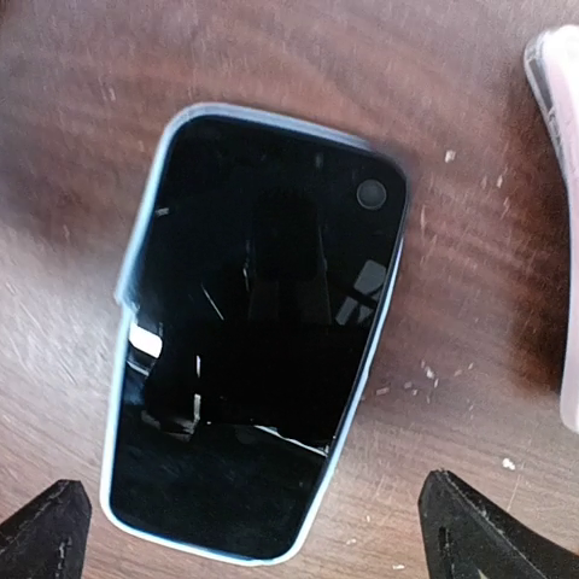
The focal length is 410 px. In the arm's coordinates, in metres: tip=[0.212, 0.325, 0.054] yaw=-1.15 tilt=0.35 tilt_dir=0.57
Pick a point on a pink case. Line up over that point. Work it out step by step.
Pink case: at (574, 65)
Where the gripper would land: (259, 439)
Gap right in the picture ≈ 0.121 m
Gap up in the picture ≈ 0.134 m
Picture right, in the arm's axes = (cos(yaw), sin(yaw)) = (cos(-1.15), sin(-1.15)) = (0.408, -0.913)
Picture up, in the arm's axes = (-sin(yaw), cos(yaw)) = (0.913, 0.408)
Move = gap right × picture right + gap up × picture up = 0.121 × (0.408, -0.913) + 0.134 × (0.913, 0.408) = (0.172, -0.056) m
Target = tip + move = (0.212, 0.325) + (0.172, -0.056) = (0.384, 0.269) m
Distance to move = √(0.172² + (-0.056)²) = 0.181 m
Already lined up (within 0.02 m)? 0.181 ≥ 0.02, so no
